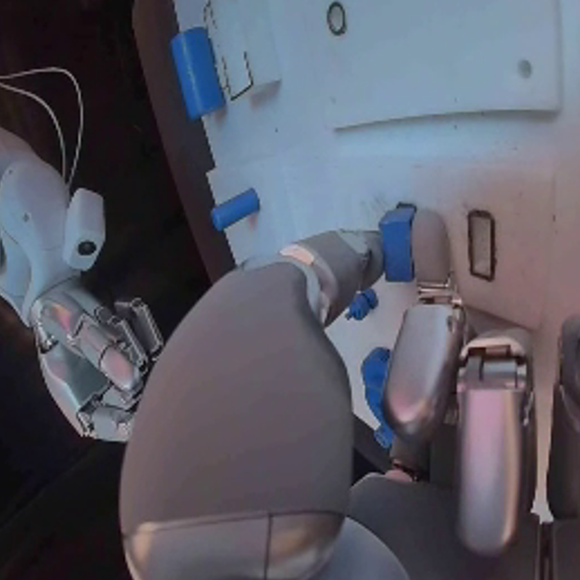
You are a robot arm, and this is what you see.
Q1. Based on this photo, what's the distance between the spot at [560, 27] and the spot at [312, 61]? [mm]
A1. 124

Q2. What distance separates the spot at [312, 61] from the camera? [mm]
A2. 151

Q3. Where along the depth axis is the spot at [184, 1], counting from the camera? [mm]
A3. 256

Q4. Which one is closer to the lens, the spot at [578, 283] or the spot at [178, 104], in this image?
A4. spot at [578, 283]

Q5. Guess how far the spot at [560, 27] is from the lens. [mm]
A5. 53

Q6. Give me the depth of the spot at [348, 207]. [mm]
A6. 171

